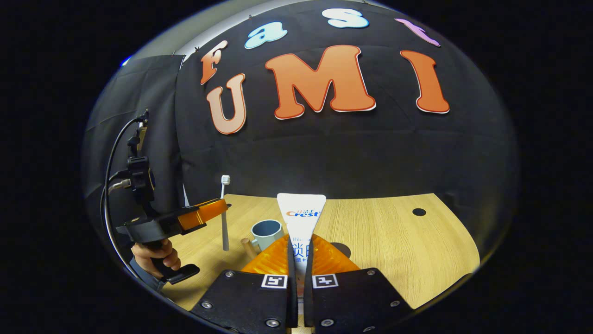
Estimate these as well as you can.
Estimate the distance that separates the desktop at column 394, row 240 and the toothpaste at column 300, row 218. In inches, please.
13.8
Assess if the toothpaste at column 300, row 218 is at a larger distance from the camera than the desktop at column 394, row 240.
No.
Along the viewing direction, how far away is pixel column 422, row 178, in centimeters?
42.5
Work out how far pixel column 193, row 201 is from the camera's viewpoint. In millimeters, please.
781
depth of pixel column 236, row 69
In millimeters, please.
506
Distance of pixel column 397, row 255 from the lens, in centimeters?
24.6
